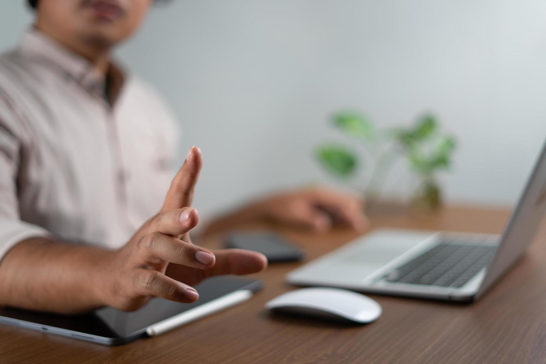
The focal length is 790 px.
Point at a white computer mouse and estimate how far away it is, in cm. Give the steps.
Pixel: (327, 304)
Endpoints: (267, 302), (381, 310)
Span in the image = √((381 - 267)² + (310 - 302)²) = 114 px
Real span ≈ 10.4 cm
Distance = focal length × real span / span in the image = 790 × 10.4 / 114 = 72.1 cm
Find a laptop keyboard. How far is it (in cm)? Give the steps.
Pixel: (445, 265)
Endpoints: (386, 278), (494, 251)
Span in the image = √((494 - 386)² + (278 - 251)²) = 111 px
Real span ≈ 11.9 cm
Distance = focal length × real span / span in the image = 790 × 11.9 / 111 = 84.7 cm
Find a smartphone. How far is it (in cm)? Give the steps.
Pixel: (266, 245)
Endpoints: (227, 236), (304, 254)
Span in the image = √((304 - 227)² + (254 - 236)²) = 79 px
Real span ≈ 9.5 cm
Distance = focal length × real span / span in the image = 790 × 9.5 / 79 = 95.0 cm
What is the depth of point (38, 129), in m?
0.926
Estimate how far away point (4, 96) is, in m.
0.904
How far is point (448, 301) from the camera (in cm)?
75.8
